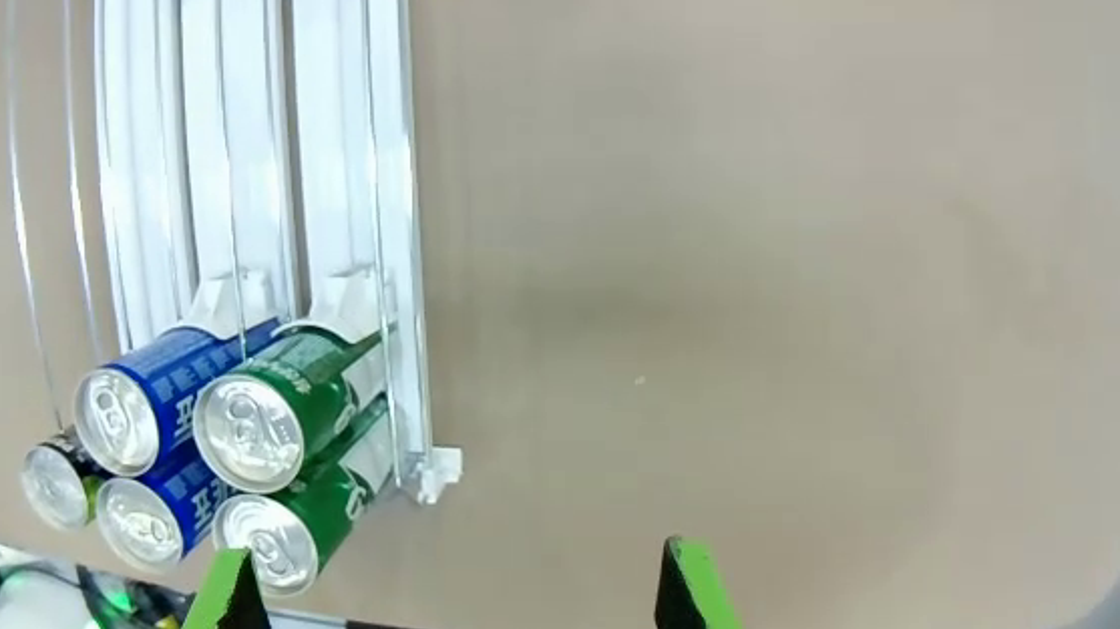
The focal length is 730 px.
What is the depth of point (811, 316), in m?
0.36
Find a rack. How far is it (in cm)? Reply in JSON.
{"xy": [250, 131], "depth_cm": 39.5}
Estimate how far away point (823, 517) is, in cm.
38.7
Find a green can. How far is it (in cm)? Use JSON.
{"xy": [278, 410], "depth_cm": 28.0}
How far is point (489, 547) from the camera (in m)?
0.44
